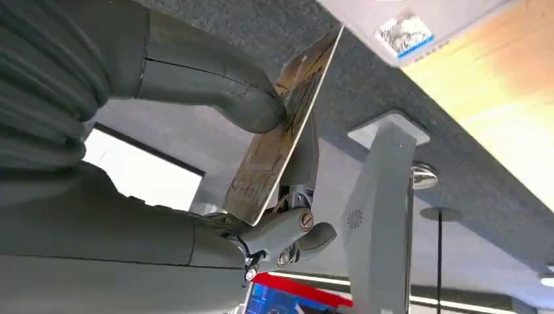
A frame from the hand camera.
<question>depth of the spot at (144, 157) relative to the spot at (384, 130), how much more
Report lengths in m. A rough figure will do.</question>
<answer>~1.1 m</answer>
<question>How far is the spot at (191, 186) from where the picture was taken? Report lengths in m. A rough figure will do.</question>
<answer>~2.8 m</answer>
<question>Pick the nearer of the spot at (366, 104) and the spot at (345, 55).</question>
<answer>The spot at (345, 55)</answer>
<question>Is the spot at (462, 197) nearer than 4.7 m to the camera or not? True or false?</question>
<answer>True</answer>
